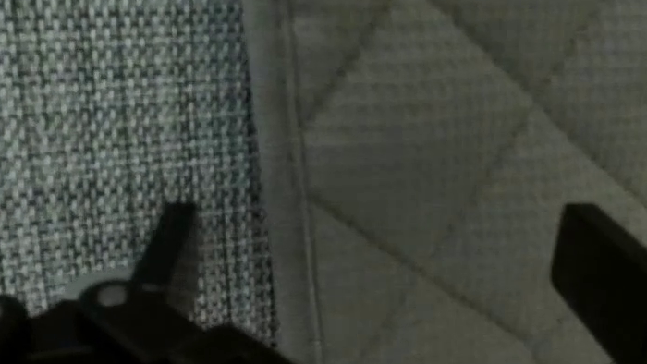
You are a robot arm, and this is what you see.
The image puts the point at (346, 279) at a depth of 16.3 cm.
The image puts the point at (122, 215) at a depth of 14.5 cm.
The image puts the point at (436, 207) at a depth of 17.0 cm.
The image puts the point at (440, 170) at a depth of 16.7 cm.
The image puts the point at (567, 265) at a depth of 16.4 cm.
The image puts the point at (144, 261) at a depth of 12.4 cm.
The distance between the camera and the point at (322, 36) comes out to 14.2 cm.
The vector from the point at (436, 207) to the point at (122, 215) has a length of 7.5 cm.
